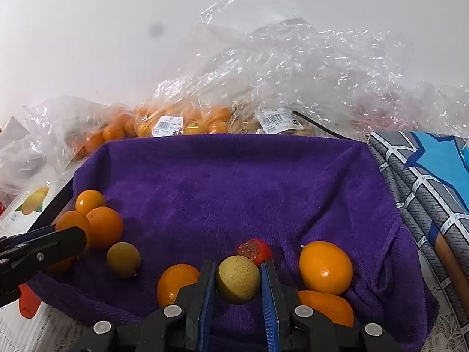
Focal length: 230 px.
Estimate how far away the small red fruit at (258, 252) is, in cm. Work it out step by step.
Actual size ≈ 2.1 cm
Edge pixels: (242, 243), (270, 259)
Size in pixels = √((270 - 242)² + (259 - 243)²) = 32 px
Distance = focal length × actual size / size in pixels = 230 × 2.1 / 32 = 15.1 cm
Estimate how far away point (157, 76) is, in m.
0.356
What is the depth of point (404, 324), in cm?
9.1
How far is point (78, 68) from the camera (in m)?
0.351
